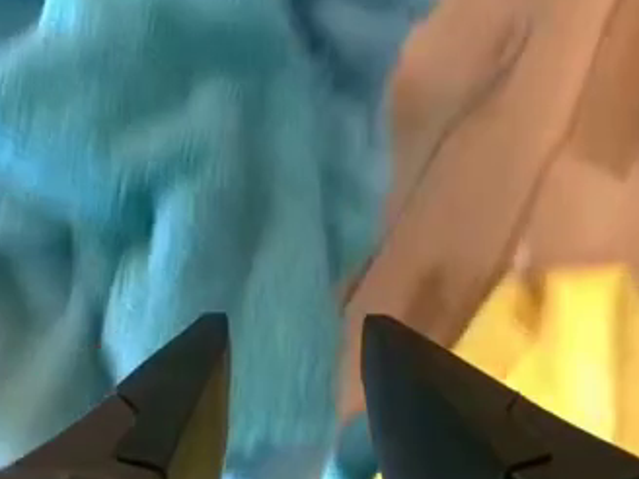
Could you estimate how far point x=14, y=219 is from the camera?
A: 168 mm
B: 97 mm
A
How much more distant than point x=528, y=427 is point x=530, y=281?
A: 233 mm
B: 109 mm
A
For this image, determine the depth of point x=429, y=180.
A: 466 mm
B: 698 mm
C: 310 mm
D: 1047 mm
C
